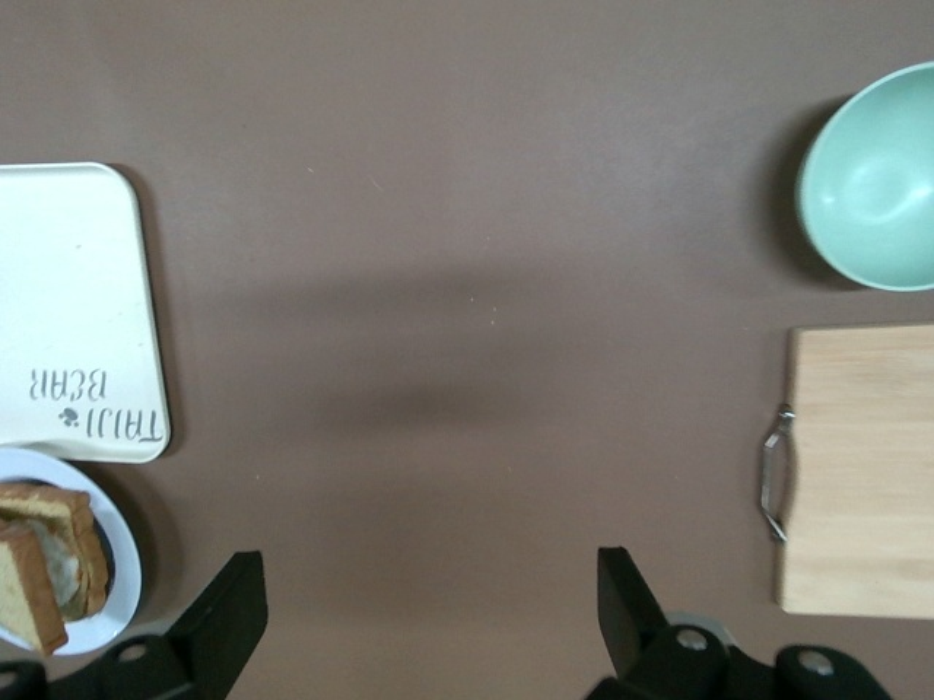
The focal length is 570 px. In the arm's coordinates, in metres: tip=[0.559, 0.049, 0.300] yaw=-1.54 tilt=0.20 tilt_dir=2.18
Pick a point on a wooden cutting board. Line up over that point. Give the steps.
Wooden cutting board: pixel (857, 511)
Going straight down, the gripper lands at: (515, 344)
Offset right in the picture ≈ 0.265 m
Offset up in the picture ≈ -0.123 m
Picture right, in the arm's axes = (cos(yaw), sin(yaw)) = (cos(-1.54), sin(-1.54)) = (0.031, -1.000)
Picture up, in the arm's axes = (-sin(yaw), cos(yaw)) = (1.000, 0.031)
Move = offset right × picture right + offset up × picture up = 0.265 × (0.031, -1.000) + (-0.123) × (1.000, 0.031) = (-0.115, -0.269) m
Goal = tip + move = (0.559, 0.049) + (-0.115, -0.269) = (0.444, -0.220) m
Length of the move = √((-0.115)² + (-0.269)²) = 0.293 m
Lined up before moving (within 0.02 m)? 0.293 ≥ 0.02, so no
